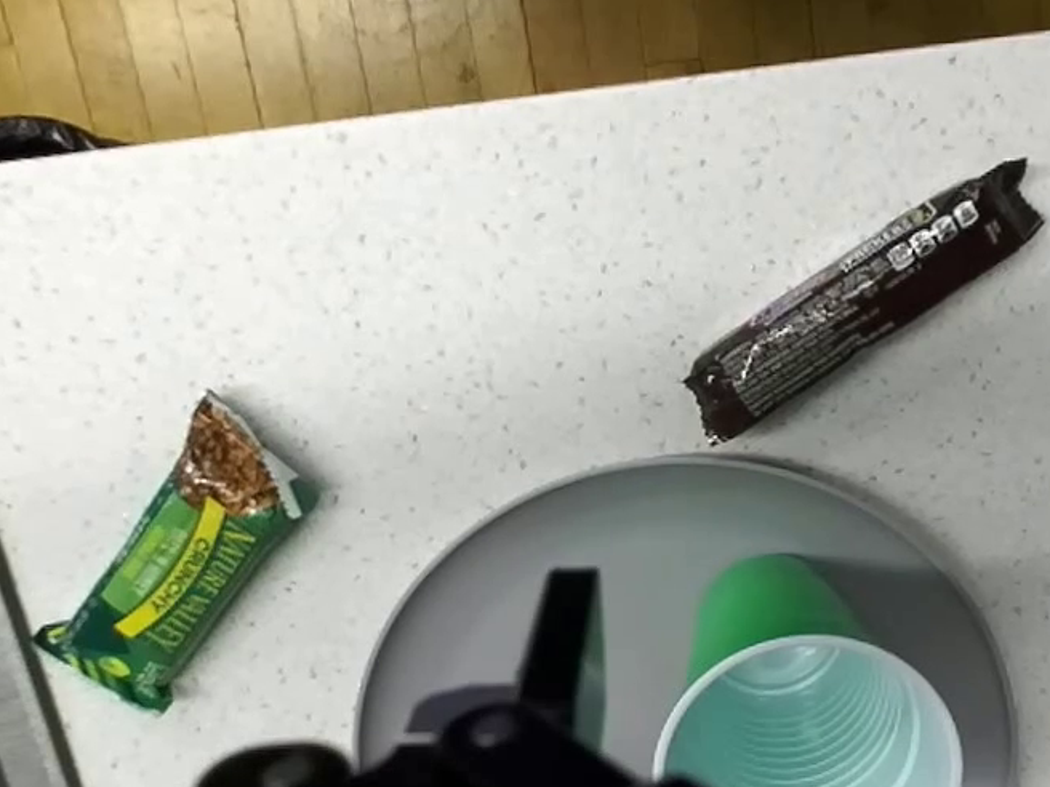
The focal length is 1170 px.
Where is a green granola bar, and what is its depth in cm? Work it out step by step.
Pixel: (228, 504)
Edge pixels: (93, 681), (261, 447)
Size in the image = √((261 - 93)² + (681 - 447)²) = 288 px
Real size ≈ 11.4 cm
Distance = focal length × real size / size in the image = 1170 × 11.4 / 288 = 46.3 cm
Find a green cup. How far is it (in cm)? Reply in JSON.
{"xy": [810, 728], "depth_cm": 45.5}
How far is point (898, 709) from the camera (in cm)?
42.2
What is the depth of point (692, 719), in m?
0.452
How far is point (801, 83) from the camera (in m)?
0.401
